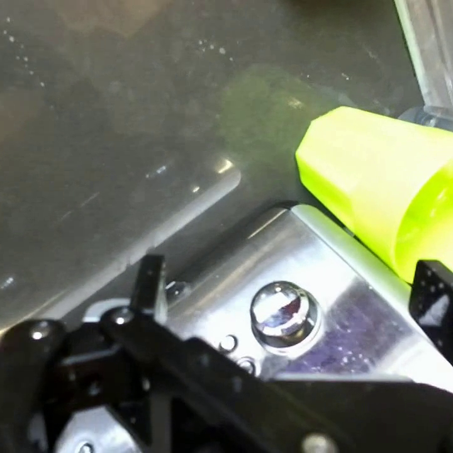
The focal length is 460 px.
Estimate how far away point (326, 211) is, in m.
0.354
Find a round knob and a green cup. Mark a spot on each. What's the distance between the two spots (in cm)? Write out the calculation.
Round knob: pixel (284, 310), depth ≈ 24.8 cm
Green cup: pixel (413, 181), depth ≈ 23.4 cm
Gap in the image plane ≈ 9.3 cm
Depth gap = 24.8 - 23.4 = 1.4 cm
Distance = √(gap in the image plane² + depth gap²) = √(9.3² + 1.4²) = 9.4 cm
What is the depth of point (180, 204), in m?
0.317
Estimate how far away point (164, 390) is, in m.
0.092
